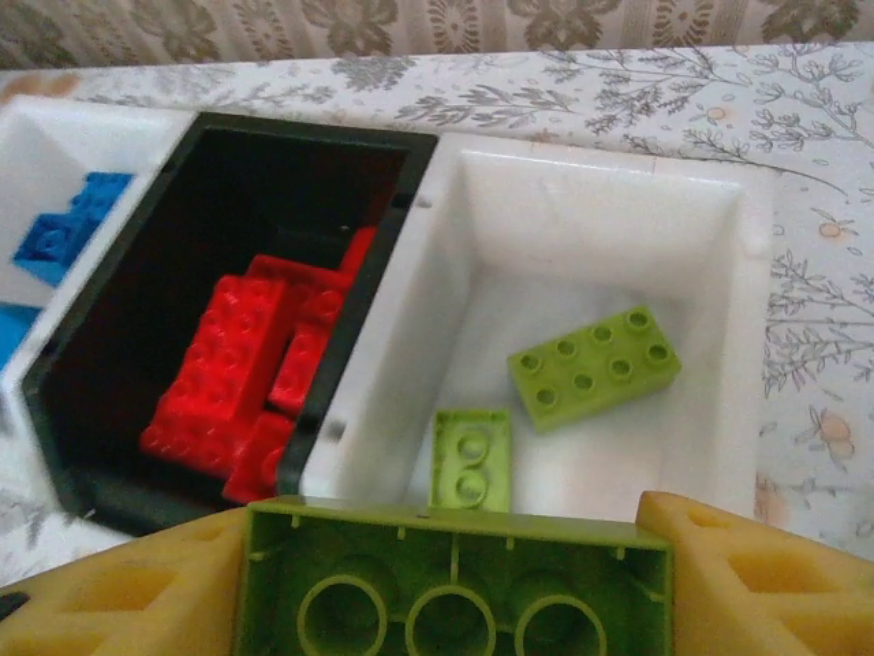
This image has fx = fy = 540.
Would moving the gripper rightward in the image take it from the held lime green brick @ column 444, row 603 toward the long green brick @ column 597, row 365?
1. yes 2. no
1. yes
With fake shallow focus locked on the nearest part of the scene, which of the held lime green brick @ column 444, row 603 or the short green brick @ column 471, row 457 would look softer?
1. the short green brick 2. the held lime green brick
1. the short green brick
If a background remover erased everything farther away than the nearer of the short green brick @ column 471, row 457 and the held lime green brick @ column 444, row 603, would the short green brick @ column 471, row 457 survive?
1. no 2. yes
1. no
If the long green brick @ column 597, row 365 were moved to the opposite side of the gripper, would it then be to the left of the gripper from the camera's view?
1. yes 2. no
1. yes
